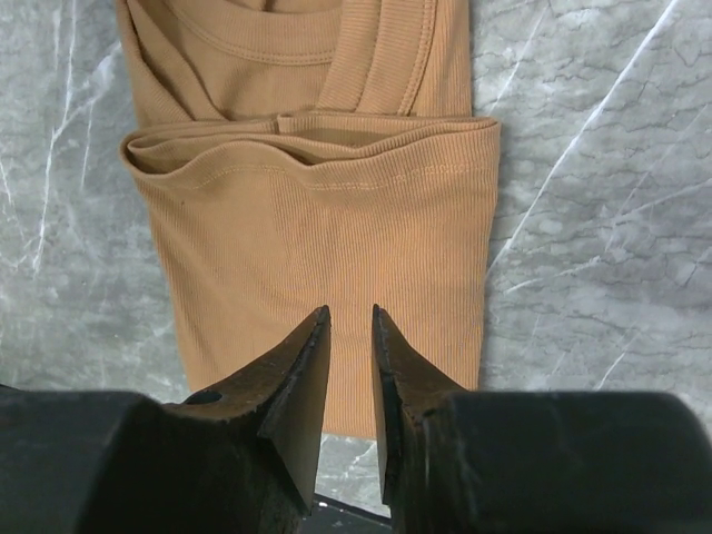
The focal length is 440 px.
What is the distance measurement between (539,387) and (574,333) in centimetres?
3.6

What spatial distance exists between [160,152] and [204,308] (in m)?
0.098

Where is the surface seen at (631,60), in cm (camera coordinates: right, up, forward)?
(11.2, 8.6, 18.1)

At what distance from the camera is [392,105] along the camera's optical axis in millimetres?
213

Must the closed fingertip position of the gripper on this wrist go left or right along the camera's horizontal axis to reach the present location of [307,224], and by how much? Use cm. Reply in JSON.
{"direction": "left", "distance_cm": 2.5}

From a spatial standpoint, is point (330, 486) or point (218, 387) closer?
point (218, 387)

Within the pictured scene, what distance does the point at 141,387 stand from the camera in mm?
326

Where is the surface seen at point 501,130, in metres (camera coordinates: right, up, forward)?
(0.064, 0.063, 0.203)

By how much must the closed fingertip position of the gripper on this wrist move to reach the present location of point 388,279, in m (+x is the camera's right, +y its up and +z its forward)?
(0.018, 0.010, 0.084)

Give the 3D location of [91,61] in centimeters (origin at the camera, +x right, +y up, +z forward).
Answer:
(-16.6, 12.4, 26.3)

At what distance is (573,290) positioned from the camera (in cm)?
21.2

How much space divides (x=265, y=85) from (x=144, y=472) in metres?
0.228

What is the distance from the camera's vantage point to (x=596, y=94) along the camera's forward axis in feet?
0.616

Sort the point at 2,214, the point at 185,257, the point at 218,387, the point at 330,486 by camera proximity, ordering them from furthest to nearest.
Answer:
the point at 2,214 > the point at 330,486 > the point at 185,257 > the point at 218,387

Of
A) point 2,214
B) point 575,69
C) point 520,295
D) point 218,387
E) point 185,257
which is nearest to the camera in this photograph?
point 218,387

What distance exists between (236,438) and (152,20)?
262 mm

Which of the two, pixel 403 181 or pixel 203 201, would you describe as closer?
pixel 403 181

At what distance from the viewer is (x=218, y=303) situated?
27.3cm

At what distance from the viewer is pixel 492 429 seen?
0.105 feet

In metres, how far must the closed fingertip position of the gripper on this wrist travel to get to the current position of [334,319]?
0.099

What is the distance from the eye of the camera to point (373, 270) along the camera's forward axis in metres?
0.235

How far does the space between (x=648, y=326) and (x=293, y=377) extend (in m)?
0.190

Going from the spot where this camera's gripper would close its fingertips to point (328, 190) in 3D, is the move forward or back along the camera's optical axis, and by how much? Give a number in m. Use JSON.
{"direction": "forward", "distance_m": 0.067}

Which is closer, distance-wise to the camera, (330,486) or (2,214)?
(330,486)

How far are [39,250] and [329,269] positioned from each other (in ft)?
0.782

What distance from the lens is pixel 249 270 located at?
255 millimetres

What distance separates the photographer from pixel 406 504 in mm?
68
